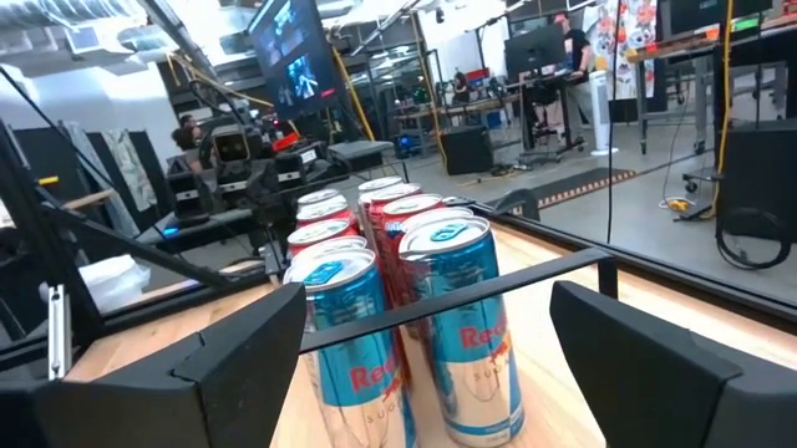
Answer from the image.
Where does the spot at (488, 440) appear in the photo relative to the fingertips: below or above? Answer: The spot at (488, 440) appears below the fingertips in the photo.
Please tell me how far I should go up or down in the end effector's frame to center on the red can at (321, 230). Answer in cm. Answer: Shift 6.6 centimeters down.
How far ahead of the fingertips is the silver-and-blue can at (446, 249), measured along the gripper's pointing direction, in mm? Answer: 102 millimeters from the fingertips.
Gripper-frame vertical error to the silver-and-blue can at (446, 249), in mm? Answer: Go 31 millimeters down.
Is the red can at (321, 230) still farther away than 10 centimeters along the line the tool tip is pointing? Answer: Yes
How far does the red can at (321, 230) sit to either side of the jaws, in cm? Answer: My estimate is 7.3 centimeters to the left.
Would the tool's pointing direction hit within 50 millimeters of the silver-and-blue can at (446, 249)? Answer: Yes
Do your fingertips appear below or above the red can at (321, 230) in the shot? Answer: In the shot, the fingertips are below the red can at (321, 230).
